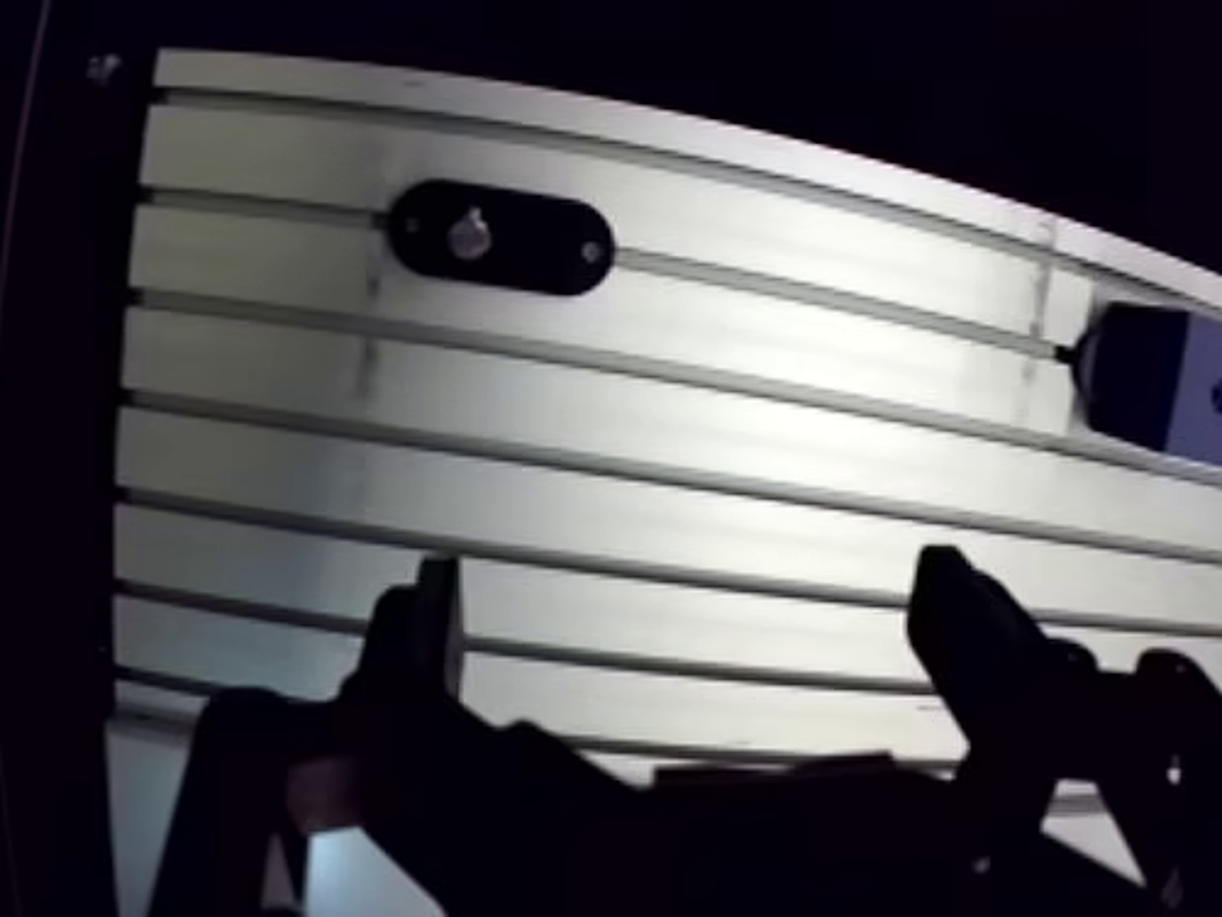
(1) How wide is the black holder seen at (x=562, y=249), for grasping purposes, in centimeters?
Solution: I'd say 4.7 cm.
(2) The black holder seen at (x=562, y=249), length end to end, in centimeters?
Solution: About 10.7 cm, I think.
(3) Guess how far the black holder seen at (x=562, y=249) is from the lens. Use centimeters.
Solution: 41.9 cm.
